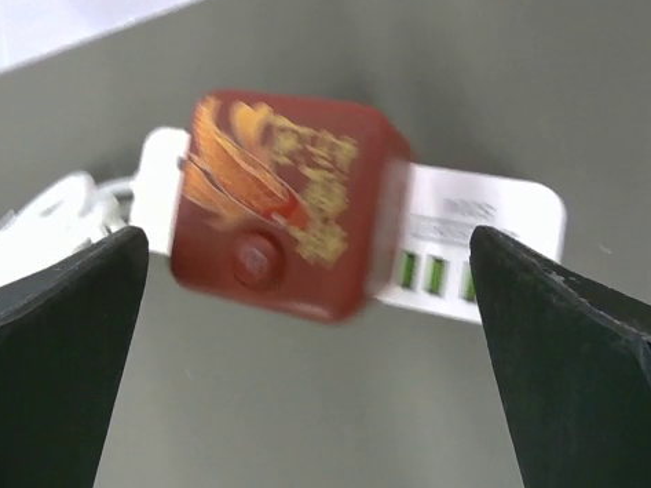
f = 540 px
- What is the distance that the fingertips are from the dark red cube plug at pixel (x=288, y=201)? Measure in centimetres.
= 1.8
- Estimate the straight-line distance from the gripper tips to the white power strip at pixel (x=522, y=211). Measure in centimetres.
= 7.4
